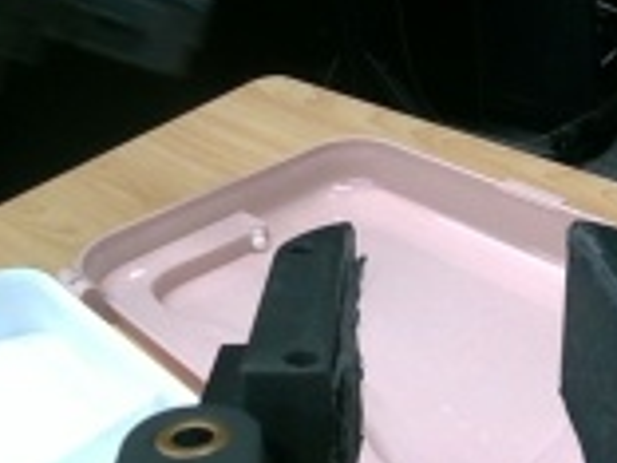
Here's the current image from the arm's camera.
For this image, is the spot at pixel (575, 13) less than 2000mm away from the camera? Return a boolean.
True
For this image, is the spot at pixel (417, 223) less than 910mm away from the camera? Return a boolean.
True
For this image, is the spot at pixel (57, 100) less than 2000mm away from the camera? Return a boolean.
True
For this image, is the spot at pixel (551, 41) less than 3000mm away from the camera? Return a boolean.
True
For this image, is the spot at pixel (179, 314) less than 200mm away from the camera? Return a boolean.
False
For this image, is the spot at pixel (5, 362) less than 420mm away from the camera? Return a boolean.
True
